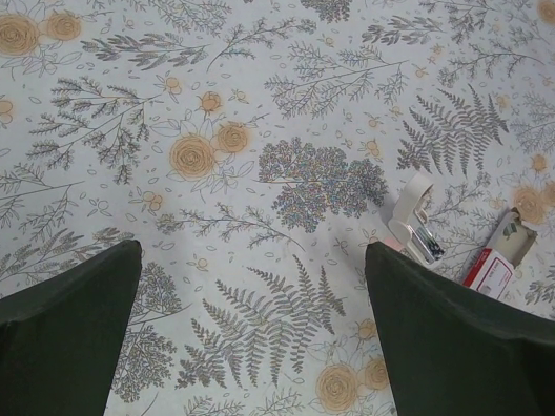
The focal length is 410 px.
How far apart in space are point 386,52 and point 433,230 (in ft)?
0.641

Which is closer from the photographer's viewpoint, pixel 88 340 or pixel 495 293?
pixel 88 340

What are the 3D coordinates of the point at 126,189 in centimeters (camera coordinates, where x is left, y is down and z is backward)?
(12.6, -1.5, -33.6)

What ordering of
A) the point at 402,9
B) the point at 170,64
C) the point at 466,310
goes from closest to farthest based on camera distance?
the point at 466,310, the point at 170,64, the point at 402,9

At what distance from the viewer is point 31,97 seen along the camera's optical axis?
0.326 m

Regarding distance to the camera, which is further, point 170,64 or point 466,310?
point 170,64

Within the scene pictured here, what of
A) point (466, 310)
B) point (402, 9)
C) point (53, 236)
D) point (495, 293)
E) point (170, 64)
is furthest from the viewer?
point (402, 9)

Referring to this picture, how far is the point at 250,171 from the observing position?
1.215 ft

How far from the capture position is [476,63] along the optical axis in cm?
47.1

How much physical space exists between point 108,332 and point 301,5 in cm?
39.4

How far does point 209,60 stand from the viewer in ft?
1.238

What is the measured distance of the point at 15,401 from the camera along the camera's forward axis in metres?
0.073

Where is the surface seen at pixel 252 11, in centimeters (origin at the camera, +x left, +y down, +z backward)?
(2.5, -19.6, -40.0)

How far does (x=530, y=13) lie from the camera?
0.512m

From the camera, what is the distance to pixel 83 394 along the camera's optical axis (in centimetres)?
10.2

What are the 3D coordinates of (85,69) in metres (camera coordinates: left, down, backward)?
(0.166, -0.120, -0.343)

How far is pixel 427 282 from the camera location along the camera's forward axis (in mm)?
104

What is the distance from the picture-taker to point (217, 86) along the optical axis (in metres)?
0.375

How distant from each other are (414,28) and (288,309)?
336 millimetres

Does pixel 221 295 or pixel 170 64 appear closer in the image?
pixel 221 295

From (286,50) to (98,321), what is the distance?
0.353m

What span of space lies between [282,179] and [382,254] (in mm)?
252

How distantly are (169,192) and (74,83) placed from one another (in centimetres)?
12.5
